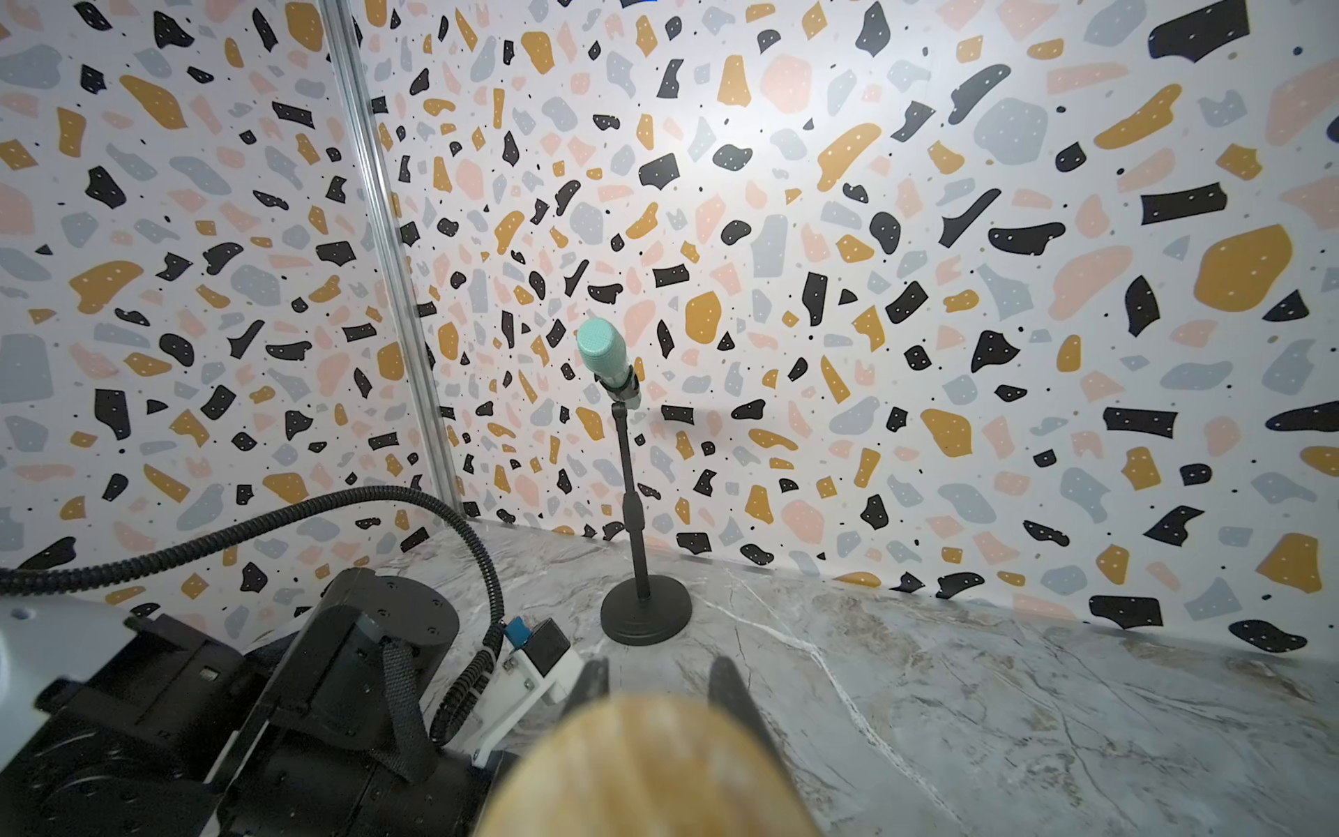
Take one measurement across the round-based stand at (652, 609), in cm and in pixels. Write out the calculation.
Real span ≈ 11.3 cm
Edges: (600, 615), (691, 606)
Span in pixels = sqrt((691 - 600)^2 + (615 - 606)^2) = 91 px
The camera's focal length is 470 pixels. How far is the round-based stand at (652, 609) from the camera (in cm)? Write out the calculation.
Depth = focal length * real span / span in pixels = 470 * 11.3 / 91 = 58.4 cm
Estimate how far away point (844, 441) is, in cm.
59.9
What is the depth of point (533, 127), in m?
0.688
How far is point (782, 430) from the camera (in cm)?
63.3
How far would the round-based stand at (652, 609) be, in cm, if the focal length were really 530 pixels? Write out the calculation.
Depth = focal length * real span / span in pixels = 530 * 11.3 / 91 = 65.8 cm
